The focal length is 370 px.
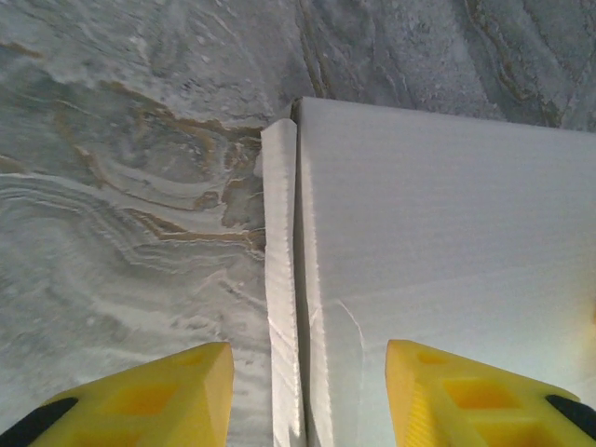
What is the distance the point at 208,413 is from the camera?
0.073 m

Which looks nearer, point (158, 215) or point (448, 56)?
point (158, 215)

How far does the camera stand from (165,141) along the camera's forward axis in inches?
5.17

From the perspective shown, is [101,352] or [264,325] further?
[264,325]

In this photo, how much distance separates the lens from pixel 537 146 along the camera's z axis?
7.22 inches

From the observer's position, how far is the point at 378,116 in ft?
0.463

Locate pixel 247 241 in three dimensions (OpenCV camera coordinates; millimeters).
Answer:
(-22, 7, 146)

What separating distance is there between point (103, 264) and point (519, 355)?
0.186 m

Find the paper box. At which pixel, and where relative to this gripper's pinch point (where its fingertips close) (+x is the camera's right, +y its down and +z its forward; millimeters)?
(448, 232), offset (60, -32, 61)

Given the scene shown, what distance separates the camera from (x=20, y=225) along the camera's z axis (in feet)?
0.369

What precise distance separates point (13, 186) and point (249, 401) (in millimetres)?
114

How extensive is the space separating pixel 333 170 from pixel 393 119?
0.117ft

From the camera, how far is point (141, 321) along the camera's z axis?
0.129 m

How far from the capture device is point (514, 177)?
17.4 cm

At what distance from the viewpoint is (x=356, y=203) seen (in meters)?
0.135

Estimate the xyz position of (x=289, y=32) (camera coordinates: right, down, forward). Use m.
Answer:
(-0.006, -0.081, 0.152)

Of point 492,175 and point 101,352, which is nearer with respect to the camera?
point 101,352

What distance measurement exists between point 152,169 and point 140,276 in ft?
0.125
